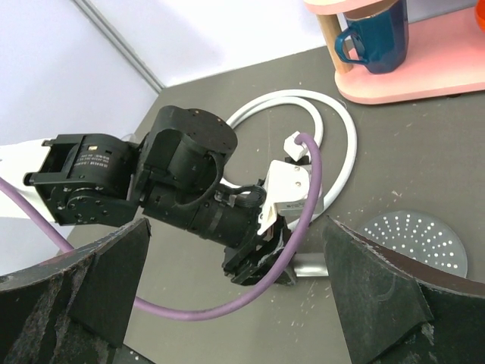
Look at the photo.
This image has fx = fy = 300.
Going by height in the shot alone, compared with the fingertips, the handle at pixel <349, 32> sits higher.
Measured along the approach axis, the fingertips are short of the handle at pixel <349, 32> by 369 mm.
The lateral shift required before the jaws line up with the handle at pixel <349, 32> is 163 mm to the right.
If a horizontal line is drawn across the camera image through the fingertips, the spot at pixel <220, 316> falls below it.
